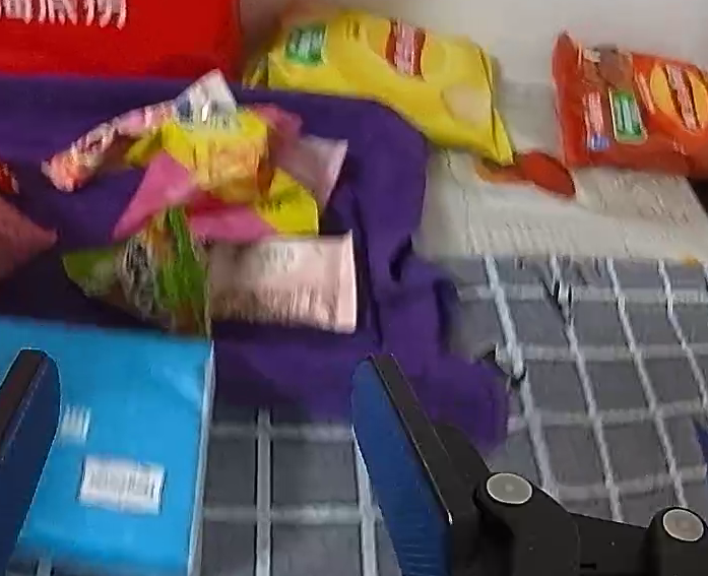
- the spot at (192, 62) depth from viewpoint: 36 cm.
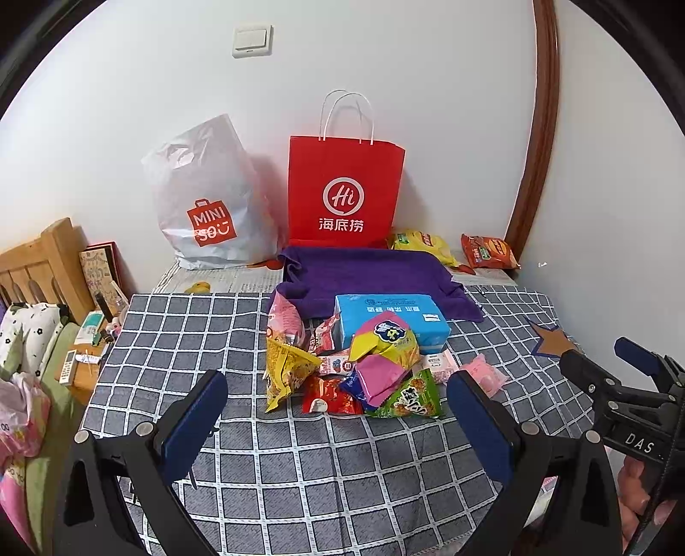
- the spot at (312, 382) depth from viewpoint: 30 cm.
